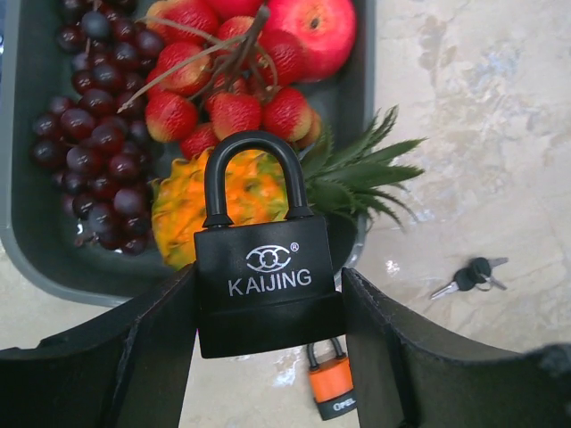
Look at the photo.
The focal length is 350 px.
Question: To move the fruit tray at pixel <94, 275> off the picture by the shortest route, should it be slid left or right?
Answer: left

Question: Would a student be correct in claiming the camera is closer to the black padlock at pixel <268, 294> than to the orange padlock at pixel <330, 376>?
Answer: yes

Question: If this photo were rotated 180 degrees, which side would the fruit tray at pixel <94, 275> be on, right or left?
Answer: right

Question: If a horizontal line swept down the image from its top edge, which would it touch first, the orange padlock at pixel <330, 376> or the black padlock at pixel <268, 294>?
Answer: the black padlock

